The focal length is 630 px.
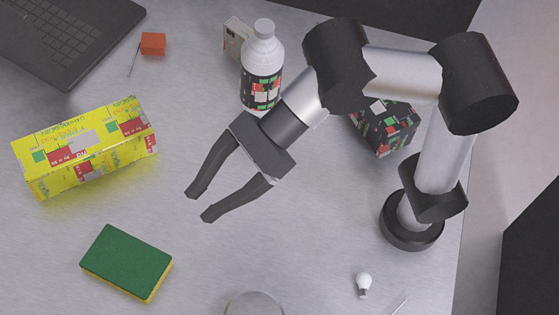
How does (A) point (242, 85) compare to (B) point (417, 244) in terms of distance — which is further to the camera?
(A) point (242, 85)

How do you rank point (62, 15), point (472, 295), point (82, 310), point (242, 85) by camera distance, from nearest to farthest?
point (82, 310)
point (242, 85)
point (62, 15)
point (472, 295)

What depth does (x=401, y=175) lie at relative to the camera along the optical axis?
0.872 m

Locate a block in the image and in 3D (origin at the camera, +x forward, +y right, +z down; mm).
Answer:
(153, 44), at (1089, -218, -195)

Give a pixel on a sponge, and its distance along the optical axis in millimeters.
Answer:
(126, 263), 890 millimeters

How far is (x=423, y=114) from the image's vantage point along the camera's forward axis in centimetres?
108.3

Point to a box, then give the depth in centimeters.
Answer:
(85, 147), 92.7 centimeters

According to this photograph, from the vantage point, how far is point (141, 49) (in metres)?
1.088

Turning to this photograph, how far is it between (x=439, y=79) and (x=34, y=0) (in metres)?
0.803

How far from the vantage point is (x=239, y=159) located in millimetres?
1014

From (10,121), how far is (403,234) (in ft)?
2.117

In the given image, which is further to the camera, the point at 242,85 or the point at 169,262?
the point at 242,85

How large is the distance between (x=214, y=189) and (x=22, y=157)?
28.4 cm

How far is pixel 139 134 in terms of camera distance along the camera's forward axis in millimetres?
945

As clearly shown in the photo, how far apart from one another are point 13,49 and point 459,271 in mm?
1199

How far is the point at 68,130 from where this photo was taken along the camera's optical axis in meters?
0.940

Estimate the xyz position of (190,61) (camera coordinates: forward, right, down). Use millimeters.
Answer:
(1103, -155, -167)

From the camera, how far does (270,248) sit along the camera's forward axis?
3.095ft

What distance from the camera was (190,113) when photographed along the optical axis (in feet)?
3.446

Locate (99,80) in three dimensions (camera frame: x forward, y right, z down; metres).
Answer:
(1.070, -0.305, -0.130)
